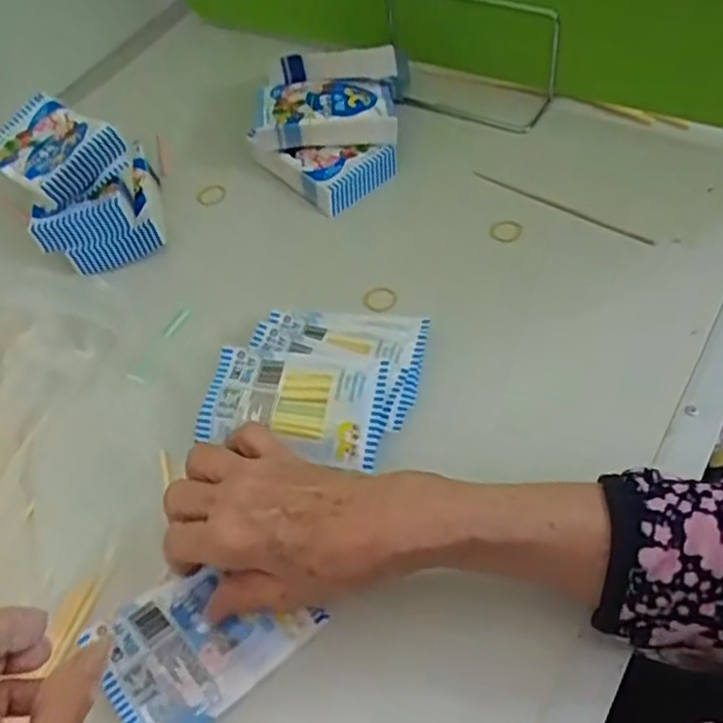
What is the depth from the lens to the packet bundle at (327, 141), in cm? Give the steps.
Edges: (327, 51), (327, 217)
Real size across the line of sight ≈ 13.0 cm
Size in the image = 217 − 51 = 166 px
Focal length ≈ 730 px
Depth = focal length × real size / size in the image = 730 × 13.0 / 166 = 57.2 cm
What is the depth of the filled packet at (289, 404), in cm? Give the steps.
Edges: (203, 399), (385, 420)
Real size across the line of sight ≈ 10.6 cm
Size in the image = √((385 − 203)² + (420 − 399)²) = 183 px
Depth = focal length × real size / size in the image = 730 × 10.6 / 183 = 42.3 cm
